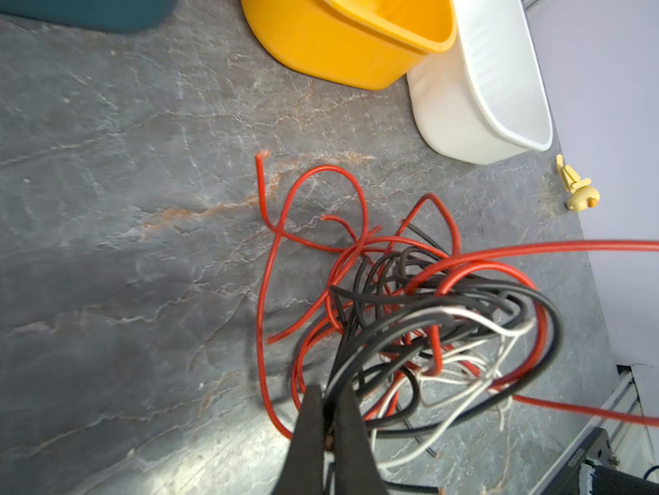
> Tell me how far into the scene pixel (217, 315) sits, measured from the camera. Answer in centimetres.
14.6
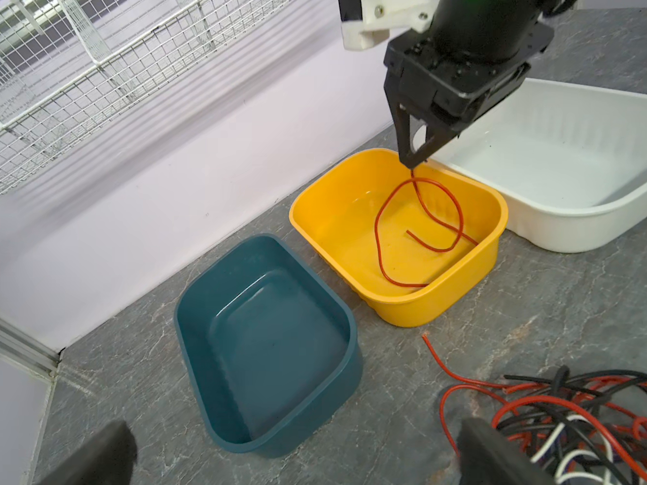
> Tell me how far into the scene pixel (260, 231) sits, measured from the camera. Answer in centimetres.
56.5
